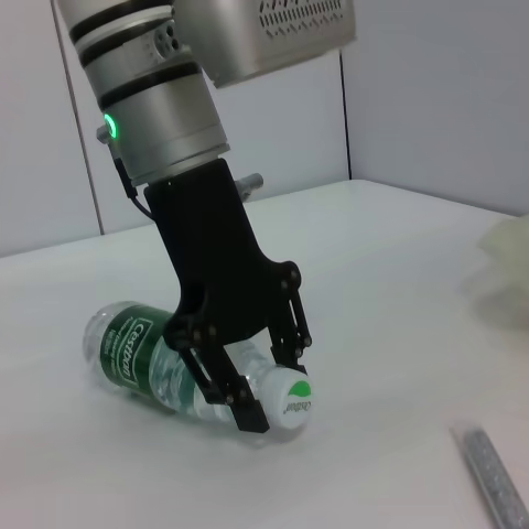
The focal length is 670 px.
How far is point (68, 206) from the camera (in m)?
0.890
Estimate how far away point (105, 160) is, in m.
0.892
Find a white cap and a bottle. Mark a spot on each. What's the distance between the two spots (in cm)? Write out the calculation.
White cap: at (284, 391), depth ≈ 36.1 cm
Bottle: at (128, 353), depth ≈ 42.3 cm
Offset across the image ≈ 9.6 cm
Depth offset = 42.3 − 36.1 = 6.2 cm
Straight-line distance = √(offset across the image² + depth offset²) = √(9.6² + 6.2²) = 11.4 cm
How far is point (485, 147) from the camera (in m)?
0.773
